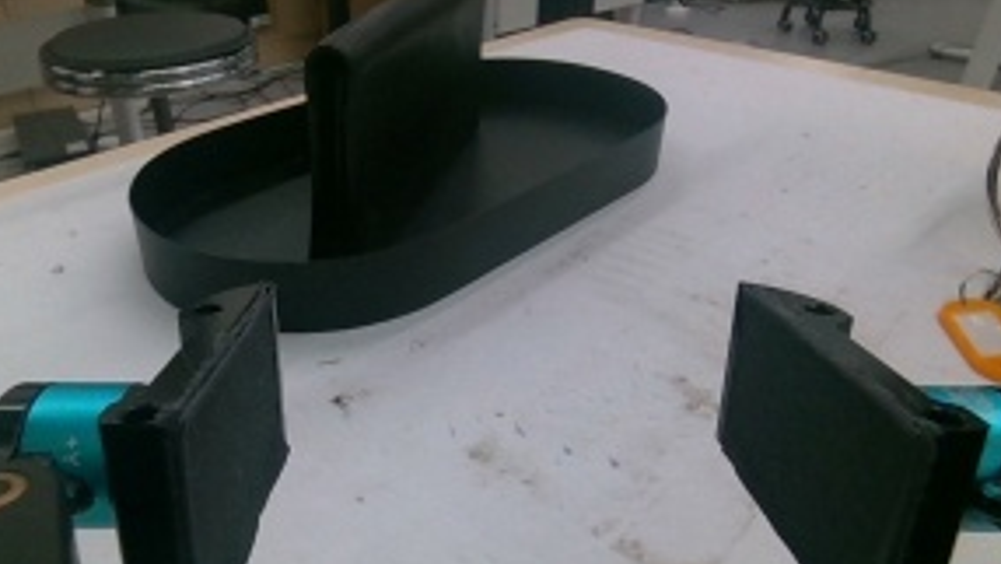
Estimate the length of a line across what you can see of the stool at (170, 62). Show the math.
Physical span ~ 26.8 cm
Edges: (68, 94), (249, 39)
Span in pixels = sqrt((249 - 68)**2 + (94 - 39)**2) = 189 px
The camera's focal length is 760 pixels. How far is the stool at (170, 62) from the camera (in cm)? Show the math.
Depth = focal length * physical span / span in pixels = 760 * 26.8 / 189 = 107.8 cm
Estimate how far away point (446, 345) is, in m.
0.274
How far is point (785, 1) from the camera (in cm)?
346.2
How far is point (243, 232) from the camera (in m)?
0.345
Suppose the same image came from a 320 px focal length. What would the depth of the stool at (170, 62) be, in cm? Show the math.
Depth = focal length * physical span / span in pixels = 320 * 26.8 / 189 = 45.4 cm
